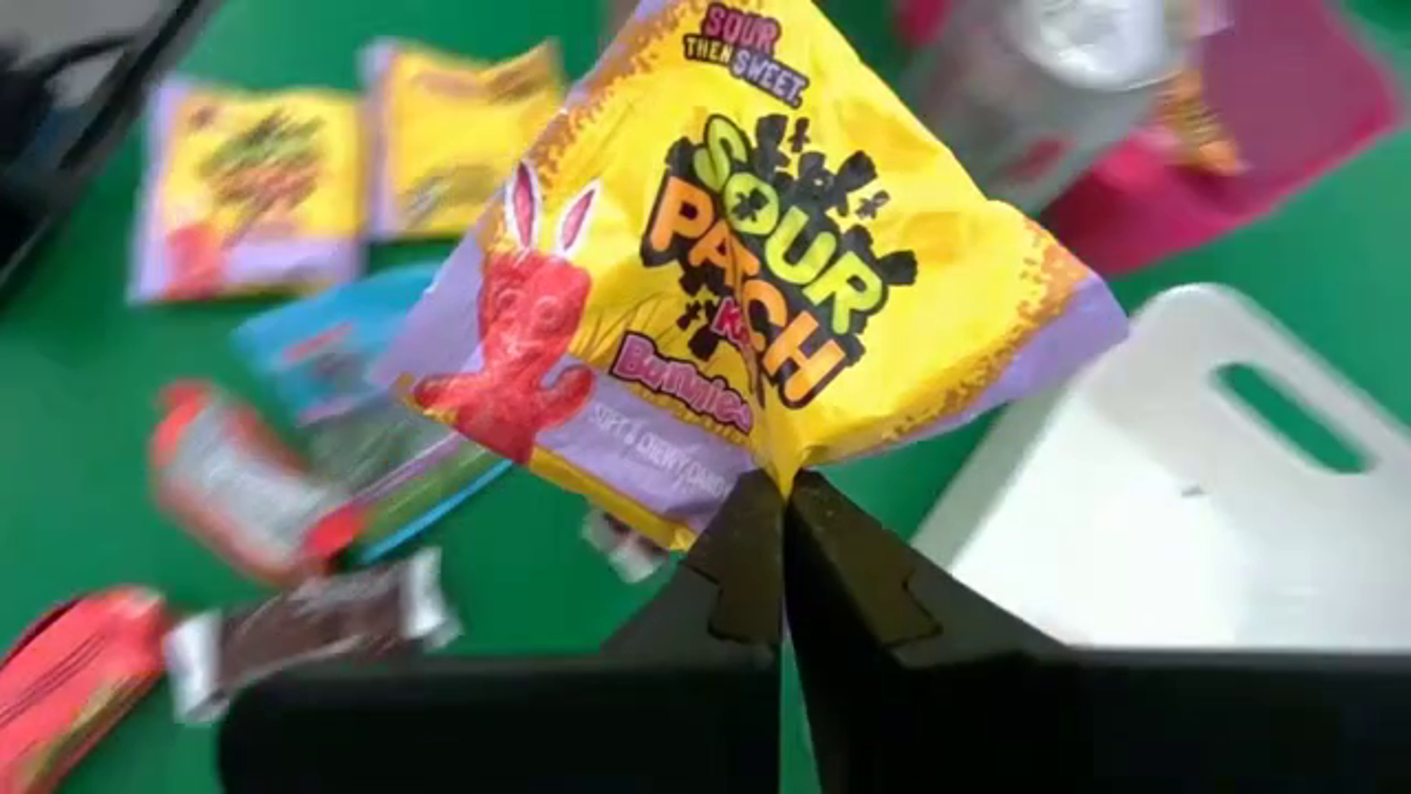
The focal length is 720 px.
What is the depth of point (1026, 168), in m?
0.21
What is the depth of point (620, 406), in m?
0.10
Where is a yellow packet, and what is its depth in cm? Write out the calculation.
Position in the image: (739, 274)
Endpoints: (577, 490), (923, 126)
Size in pixels = √((923 - 577)² + (490 - 126)²) = 502 px
Actual size ≈ 7.1 cm
Depth = focal length × actual size / size in pixels = 720 × 7.1 / 502 = 10.2 cm
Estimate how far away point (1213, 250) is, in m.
0.34
